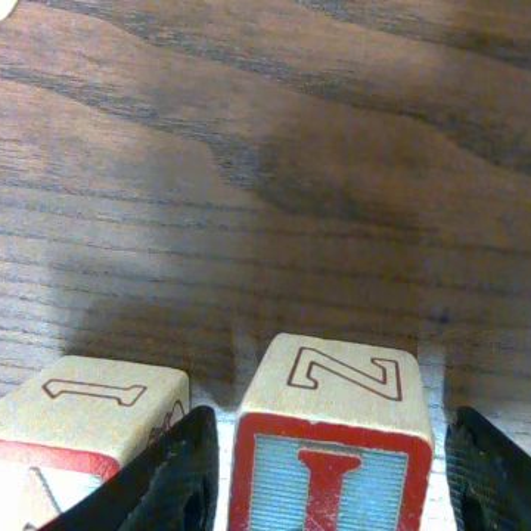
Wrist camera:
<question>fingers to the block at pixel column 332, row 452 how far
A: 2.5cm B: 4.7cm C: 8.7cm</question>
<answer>A</answer>
